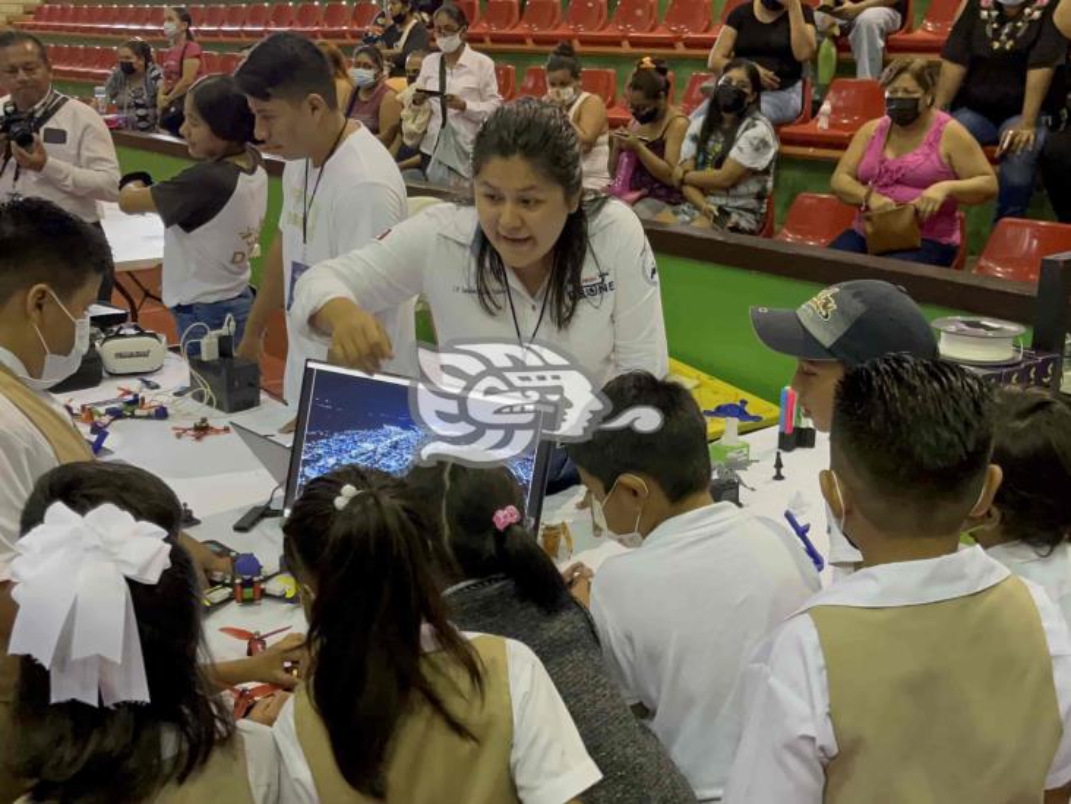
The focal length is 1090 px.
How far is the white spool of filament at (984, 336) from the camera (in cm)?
244.9
